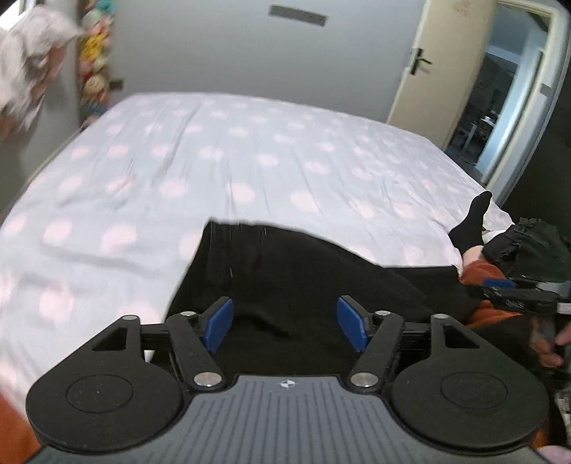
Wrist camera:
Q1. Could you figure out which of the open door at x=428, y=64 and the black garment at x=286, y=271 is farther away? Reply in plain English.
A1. The open door, by depth.

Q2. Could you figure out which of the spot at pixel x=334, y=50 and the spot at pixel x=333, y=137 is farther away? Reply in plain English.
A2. The spot at pixel x=334, y=50, by depth.

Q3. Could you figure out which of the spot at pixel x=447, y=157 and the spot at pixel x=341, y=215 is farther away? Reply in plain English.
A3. The spot at pixel x=447, y=157, by depth.

